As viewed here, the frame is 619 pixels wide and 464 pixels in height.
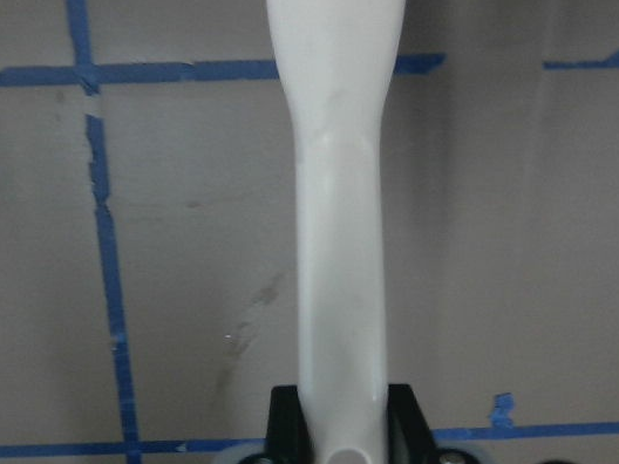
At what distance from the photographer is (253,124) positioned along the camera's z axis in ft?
0.965

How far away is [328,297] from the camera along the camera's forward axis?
0.147 m

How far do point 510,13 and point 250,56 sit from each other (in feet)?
0.446

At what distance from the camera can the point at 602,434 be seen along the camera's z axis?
0.374 meters

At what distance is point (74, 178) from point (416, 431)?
24.4 centimetres

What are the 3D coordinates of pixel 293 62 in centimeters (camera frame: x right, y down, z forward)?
(-0.4, -4.6, 14.8)

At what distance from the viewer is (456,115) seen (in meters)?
0.297

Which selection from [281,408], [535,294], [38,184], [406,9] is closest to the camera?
[281,408]

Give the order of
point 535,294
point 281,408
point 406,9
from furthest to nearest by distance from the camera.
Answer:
point 535,294 > point 406,9 > point 281,408

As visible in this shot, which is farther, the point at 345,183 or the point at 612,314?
the point at 612,314

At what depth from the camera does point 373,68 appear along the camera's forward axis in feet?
0.483

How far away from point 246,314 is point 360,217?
0.200m

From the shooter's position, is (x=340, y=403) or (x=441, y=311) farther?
(x=441, y=311)

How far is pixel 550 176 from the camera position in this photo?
0.311 metres

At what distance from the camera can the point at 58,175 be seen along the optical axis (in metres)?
0.300

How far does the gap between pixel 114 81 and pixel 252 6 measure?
0.082 meters

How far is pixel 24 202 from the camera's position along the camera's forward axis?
30.4 cm

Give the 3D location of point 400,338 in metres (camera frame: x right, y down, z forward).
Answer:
(0.057, 0.066, 0.342)

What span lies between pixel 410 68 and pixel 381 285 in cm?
17.3

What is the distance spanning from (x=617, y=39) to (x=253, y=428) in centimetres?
31.4

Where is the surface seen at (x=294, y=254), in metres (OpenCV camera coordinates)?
(-0.009, 0.013, 0.320)

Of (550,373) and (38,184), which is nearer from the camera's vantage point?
(38,184)

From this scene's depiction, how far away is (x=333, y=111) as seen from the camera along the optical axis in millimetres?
146
